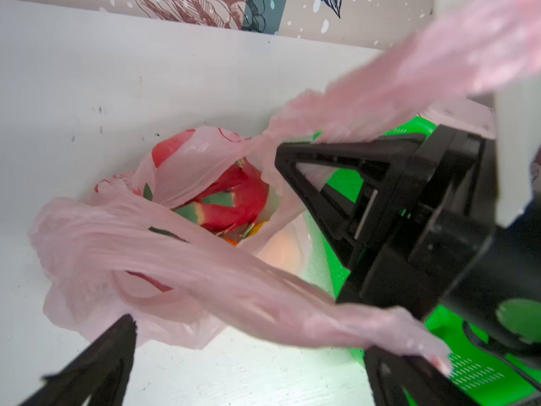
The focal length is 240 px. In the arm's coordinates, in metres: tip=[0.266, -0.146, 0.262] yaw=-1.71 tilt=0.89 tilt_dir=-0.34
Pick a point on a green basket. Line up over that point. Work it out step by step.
Green basket: pixel (489, 382)
Spot straight below the gripper: (200, 308)
Error right in the picture ≈ 0.373 m
Error up in the picture ≈ -0.088 m
Picture right, in the arm's axes = (cos(yaw), sin(yaw)) = (cos(-1.71), sin(-1.71)) = (-0.139, -0.990)
Picture up, in the arm's axes = (-sin(yaw), cos(yaw)) = (0.990, -0.139)
Move = error right · picture right + error up · picture up = 0.373 · (-0.139, -0.990) + (-0.088) · (0.990, -0.139) = (-0.139, -0.357) m
New position = tip + move = (0.266, -0.146) + (-0.139, -0.357) = (0.127, -0.503) m
Distance to move = √((-0.139)² + (-0.357)²) = 0.383 m
Lined up already (within 0.02 m)? 0.383 ≥ 0.02, so no
